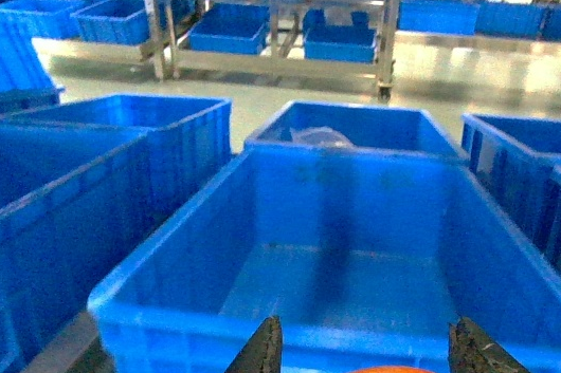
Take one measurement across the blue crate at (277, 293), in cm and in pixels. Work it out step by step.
Actual size ≈ 33.5 cm
Endpoints: (94, 316), (544, 260)
Size in the image = sqrt((544 - 94)^2 + (316 - 260)^2) = 453 px
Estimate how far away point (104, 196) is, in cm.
55.1
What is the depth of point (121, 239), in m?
0.604
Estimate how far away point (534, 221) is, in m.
0.667
